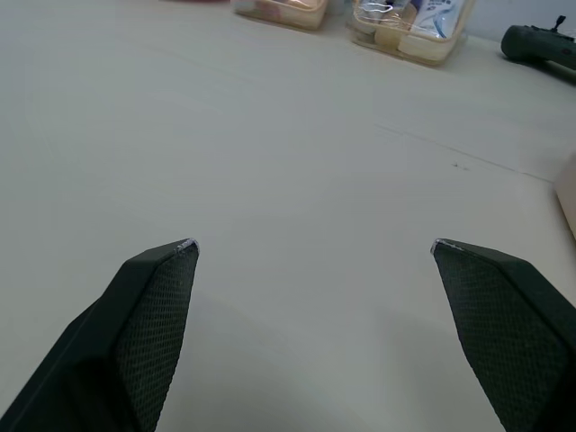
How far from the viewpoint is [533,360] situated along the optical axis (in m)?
0.06

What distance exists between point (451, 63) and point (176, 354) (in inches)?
19.08

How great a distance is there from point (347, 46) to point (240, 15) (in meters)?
0.15

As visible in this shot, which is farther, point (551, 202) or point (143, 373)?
point (551, 202)

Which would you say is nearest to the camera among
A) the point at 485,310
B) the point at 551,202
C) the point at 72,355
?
the point at 72,355

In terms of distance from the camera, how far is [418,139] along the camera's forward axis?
0.27 meters

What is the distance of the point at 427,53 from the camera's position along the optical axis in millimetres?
408

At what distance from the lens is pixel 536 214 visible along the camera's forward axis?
0.22 m

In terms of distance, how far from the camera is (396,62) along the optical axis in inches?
16.10

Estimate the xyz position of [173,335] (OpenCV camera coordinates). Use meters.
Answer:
(-0.026, 0.027, 0.079)

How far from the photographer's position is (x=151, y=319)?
0.07m

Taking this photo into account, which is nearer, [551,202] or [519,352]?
[519,352]

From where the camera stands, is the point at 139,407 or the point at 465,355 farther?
the point at 465,355

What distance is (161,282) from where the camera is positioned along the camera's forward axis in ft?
0.24

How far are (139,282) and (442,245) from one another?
0.253 feet

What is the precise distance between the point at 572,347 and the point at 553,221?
0.676 ft

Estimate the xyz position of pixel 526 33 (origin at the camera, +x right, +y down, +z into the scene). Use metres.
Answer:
(0.309, -0.233, 0.448)

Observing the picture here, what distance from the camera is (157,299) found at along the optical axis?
0.07 m

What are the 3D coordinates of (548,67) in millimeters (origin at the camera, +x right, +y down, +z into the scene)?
(378, -212, 503)

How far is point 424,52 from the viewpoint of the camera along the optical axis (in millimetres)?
409

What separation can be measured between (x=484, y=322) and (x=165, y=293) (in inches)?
2.75

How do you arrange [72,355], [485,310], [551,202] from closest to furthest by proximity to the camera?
1. [72,355]
2. [485,310]
3. [551,202]

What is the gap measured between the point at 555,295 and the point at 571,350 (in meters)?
0.01
